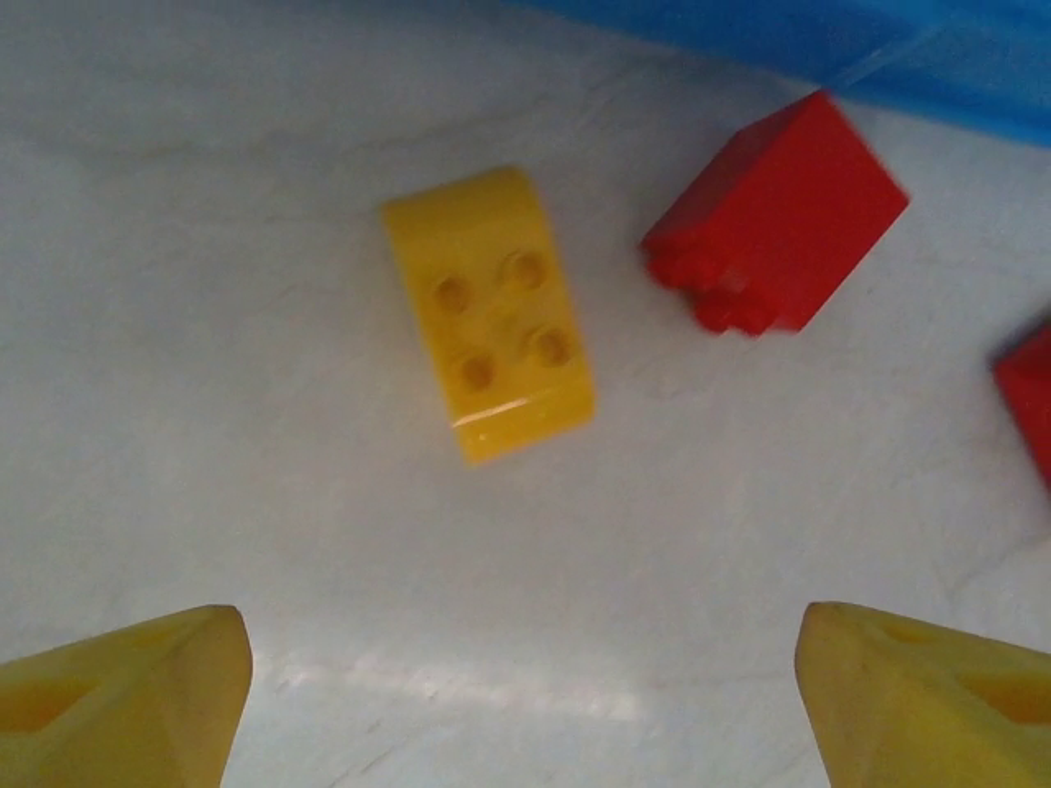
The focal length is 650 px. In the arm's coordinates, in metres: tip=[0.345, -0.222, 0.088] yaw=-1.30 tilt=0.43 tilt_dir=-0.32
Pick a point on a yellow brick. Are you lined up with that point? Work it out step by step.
Yellow brick: at (472, 245)
Going straight down, the gripper lands at: (453, 514)
Error right in the image ≈ 0.001 m
Error up in the image ≈ 0.061 m
Image right, in the arm's axes = (cos(yaw), sin(yaw)) = (cos(-1.30), sin(-1.30)) = (0.267, -0.964)
Image up, in the arm's axes = (-sin(yaw), cos(yaw)) = (0.964, 0.267)
Move = error right × image right + error up × image up = 0.001 × (0.267, -0.964) + 0.061 × (0.964, 0.267) = (0.059, 0.015) m
Goal = tip + move = (0.345, -0.222) + (0.059, 0.015) = (0.404, -0.207) m
Length of the move = √(0.059² + 0.015²) = 0.061 m
Lined up (within 0.02 m)? 0.061 ≥ 0.02, so no
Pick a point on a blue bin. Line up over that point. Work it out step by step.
Blue bin: at (961, 61)
Going straight down, the gripper lands at: (453, 514)
Error right in the image ≈ 0.095 m
Error up in the image ≈ 0.095 m
Image right, in the arm's axes = (cos(yaw), sin(yaw)) = (cos(-1.30), sin(-1.30)) = (0.267, -0.964)
Image up, in the arm's axes = (-sin(yaw), cos(yaw)) = (0.964, 0.267)
Move = error right × image right + error up × image up = 0.095 × (0.267, -0.964) + 0.095 × (0.964, 0.267) = (0.117, -0.066) m
Goal = tip + move = (0.345, -0.222) + (0.117, -0.066) = (0.462, -0.288) m
Length of the move = √(0.117² + (-0.066)²) = 0.134 m
Lined up before the move (within 0.02 m)? 0.134 ≥ 0.02, so no
